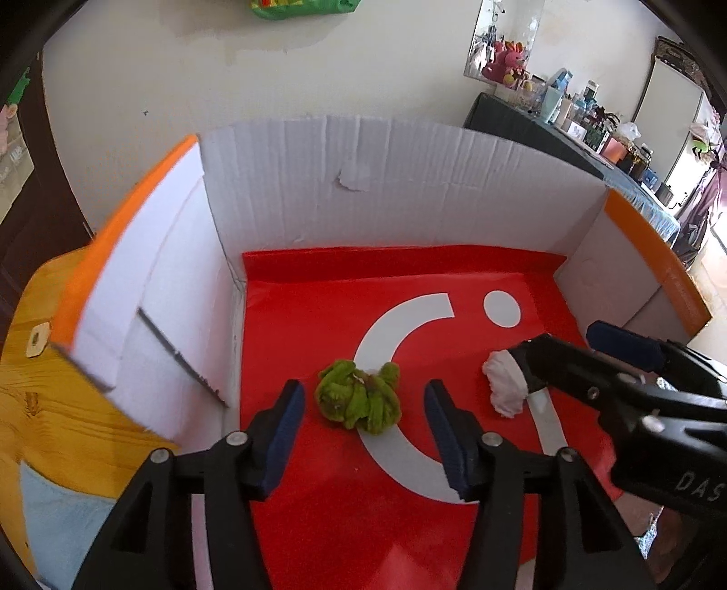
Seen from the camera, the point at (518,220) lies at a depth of 6.6 inches.
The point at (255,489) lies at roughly 2.4 inches from the camera.
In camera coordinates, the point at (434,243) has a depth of 6.9 inches.
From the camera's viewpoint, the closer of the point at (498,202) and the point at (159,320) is the point at (159,320).
